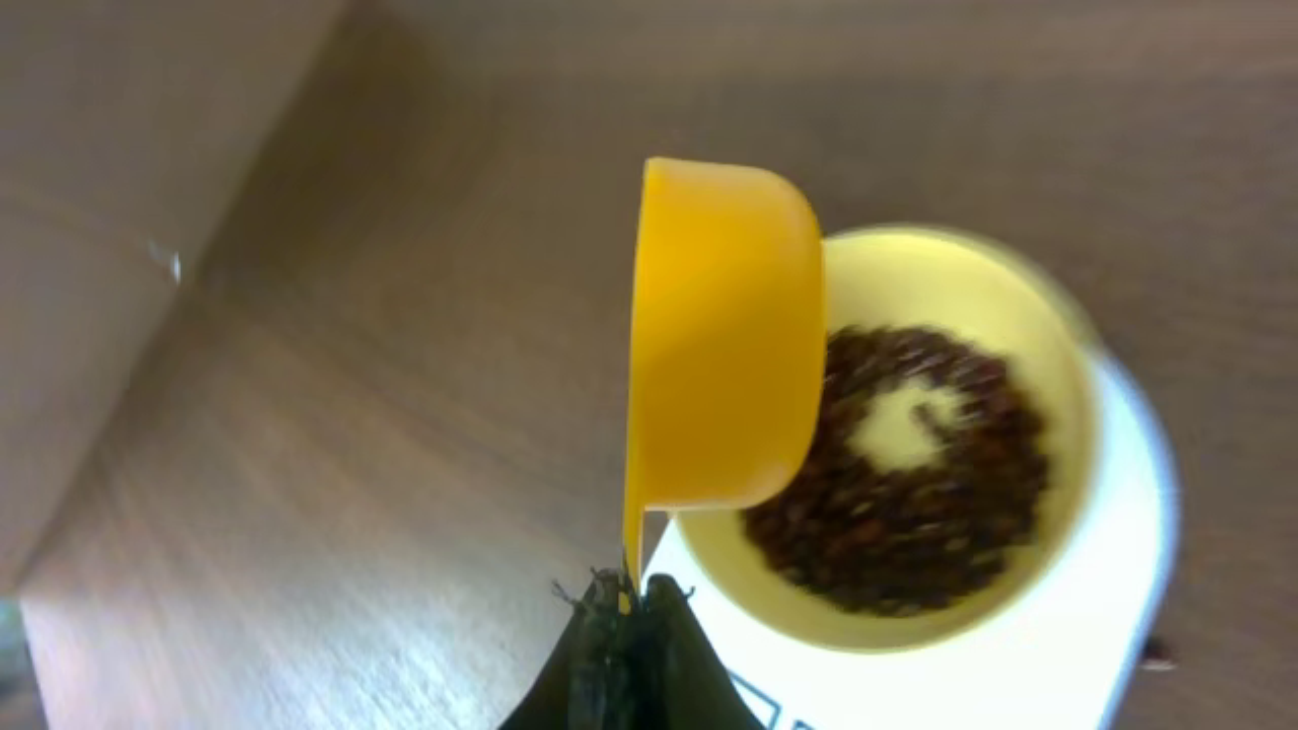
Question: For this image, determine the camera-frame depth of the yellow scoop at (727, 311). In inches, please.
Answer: 4 in

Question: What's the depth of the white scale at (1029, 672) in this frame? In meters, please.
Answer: 0.19 m

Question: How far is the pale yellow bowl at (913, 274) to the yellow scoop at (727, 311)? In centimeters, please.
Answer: 11 cm

